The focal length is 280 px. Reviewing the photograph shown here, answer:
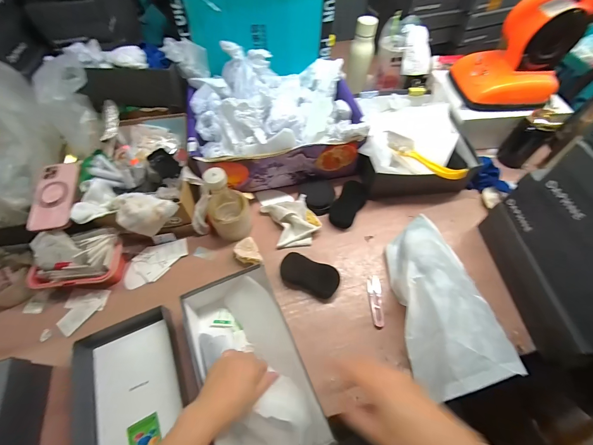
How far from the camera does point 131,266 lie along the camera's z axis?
1.969ft

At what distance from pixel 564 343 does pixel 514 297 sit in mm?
112

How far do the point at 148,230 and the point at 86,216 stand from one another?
10.9 cm

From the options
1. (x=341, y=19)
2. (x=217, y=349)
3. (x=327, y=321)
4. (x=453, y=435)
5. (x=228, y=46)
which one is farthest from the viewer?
(x=341, y=19)

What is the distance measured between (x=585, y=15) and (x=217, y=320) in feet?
3.214

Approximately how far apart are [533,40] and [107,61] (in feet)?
3.262

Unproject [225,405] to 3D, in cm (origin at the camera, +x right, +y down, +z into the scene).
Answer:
(-9.5, 24.4, 36.9)

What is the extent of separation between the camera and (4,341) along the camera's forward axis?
1.746 feet

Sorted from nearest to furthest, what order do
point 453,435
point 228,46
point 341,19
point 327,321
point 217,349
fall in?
1. point 453,435
2. point 217,349
3. point 327,321
4. point 228,46
5. point 341,19

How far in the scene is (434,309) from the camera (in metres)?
0.443

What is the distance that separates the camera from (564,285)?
45.6 cm

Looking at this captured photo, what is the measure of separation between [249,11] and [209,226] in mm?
494

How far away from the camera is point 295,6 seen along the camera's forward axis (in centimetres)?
62.3

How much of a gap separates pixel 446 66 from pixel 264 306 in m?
0.873

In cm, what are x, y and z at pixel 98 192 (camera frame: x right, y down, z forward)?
(-39.2, -6.0, 54.4)

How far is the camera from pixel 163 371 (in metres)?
0.493

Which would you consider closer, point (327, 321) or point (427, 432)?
point (427, 432)

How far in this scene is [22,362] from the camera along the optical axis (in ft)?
1.473

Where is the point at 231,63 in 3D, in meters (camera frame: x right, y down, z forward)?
(-0.154, -0.373, 0.649)

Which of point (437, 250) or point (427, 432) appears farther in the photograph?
point (437, 250)

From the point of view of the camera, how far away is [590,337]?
1.395ft

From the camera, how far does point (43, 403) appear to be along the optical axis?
47.0 centimetres

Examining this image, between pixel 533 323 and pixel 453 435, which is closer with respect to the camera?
pixel 453 435
